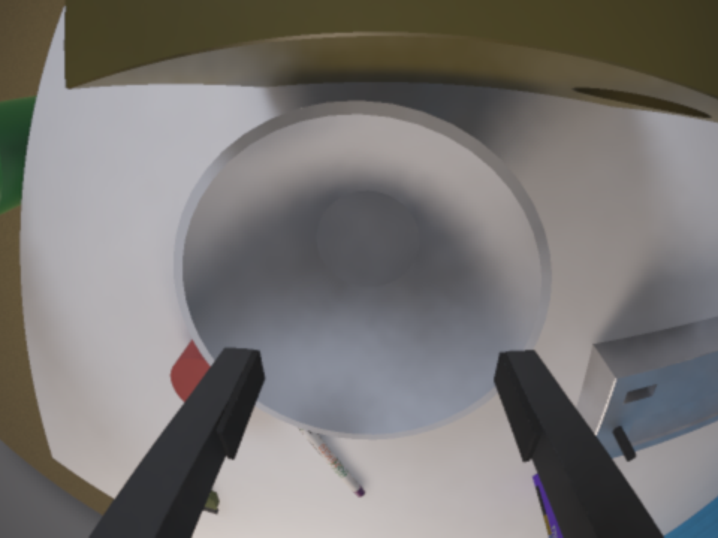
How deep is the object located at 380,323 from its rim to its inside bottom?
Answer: 6.7 centimetres
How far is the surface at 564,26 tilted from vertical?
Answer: 90 deg
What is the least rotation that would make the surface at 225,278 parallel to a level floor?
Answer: 62 deg
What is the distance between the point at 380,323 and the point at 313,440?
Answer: 12.4 centimetres
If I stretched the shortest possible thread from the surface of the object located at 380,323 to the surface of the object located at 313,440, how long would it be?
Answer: 8.3 centimetres
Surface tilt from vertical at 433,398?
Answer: 24 deg
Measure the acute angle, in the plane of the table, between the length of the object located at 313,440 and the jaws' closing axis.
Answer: 68 deg
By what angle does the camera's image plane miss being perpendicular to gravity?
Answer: 26 deg
